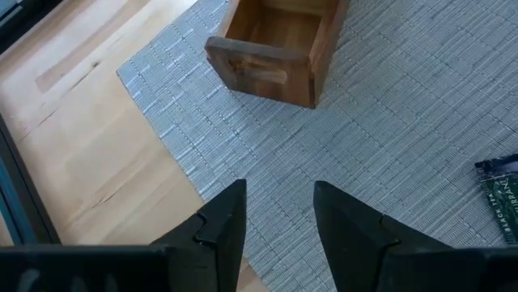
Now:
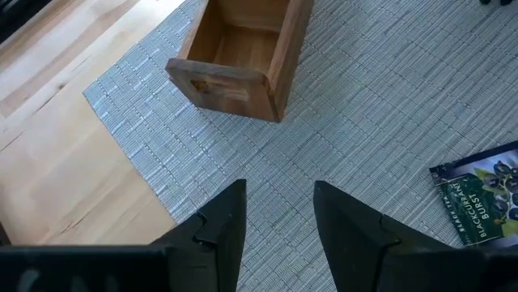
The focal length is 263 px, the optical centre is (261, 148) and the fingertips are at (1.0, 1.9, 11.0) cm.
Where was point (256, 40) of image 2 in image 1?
[293, 23]
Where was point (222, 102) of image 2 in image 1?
[256, 85]
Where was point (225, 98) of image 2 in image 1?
[261, 81]
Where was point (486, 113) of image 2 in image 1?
out of view
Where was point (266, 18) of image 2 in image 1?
out of view
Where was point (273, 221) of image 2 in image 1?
[303, 208]
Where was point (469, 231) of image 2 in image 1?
[515, 232]
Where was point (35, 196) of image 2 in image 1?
[70, 170]
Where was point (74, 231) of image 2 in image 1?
[106, 206]
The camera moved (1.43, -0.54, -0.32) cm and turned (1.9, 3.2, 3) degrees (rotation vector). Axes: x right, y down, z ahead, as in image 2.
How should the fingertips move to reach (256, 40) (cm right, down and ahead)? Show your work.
Same point in image 1: (293, 23)
Lens distortion: small
Without the rotation = (293, 23) rotated by (-1.9, -3.2, -3) degrees = (272, 33)
Shift in x = 272 − 256 = 16 px
Pixels from centre = 272 − 261 = 11 px
Depth = (focal length × move right − pixels from centre × move ahead) / shift = (263 × 1.43 − 11 × (-0.32)) / 16 = (376.09 − (-3.52)) / 16 = 379.61 / 16 = 23.7 cm
Right of the camera = (x − centre x) × depth / focal length = (256 − 261) × 23.7 / 263 = -0.5 cm
Down from the camera = (y − centre y) × depth / focal length = (40 − 148) × 23.7 / 263 = -9.7 cm
From the fingertips = (right, down, depth) − fingertips = (-0.5, -9.7, 23.7) − (1.0, 1.9, 11.0) = (-1.5, -11.6, 12.7) cm
Is that point where the fingertips would close? no
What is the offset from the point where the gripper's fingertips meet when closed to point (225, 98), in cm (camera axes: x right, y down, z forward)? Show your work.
Same point in image 1: (261, 81)
Lens distortion: small
Without the rotation = (261, 81) rotated by (-1.9, -3.2, -3) degrees = (243, 91)
Shift in x = 243 − 225 = 18 px
Pixels from centre = 243 − 261 = -18 px
Depth = (focal length × move right − pixels from centre × move ahead) / shift = (263 × 1.43 − (-18) × (-0.32)) / 18 = (376.09 − 5.76) / 18 = 370.33 / 18 = 20.6 cm
Right of the camera = (x − centre x) × depth / focal length = (225 − 261) × 20.6 / 263 = -2.8 cm
Down from the camera = (y − centre y) × depth / focal length = (98 − 148) × 20.6 / 263 = -3.9 cm
From the fingertips = (right, down, depth) − fingertips = (-2.8, -3.9, 20.6) − (1.0, 1.9, 11.0) = (-3.8, -5.8, 9.6) cm
Is that point where the fingertips would close? no
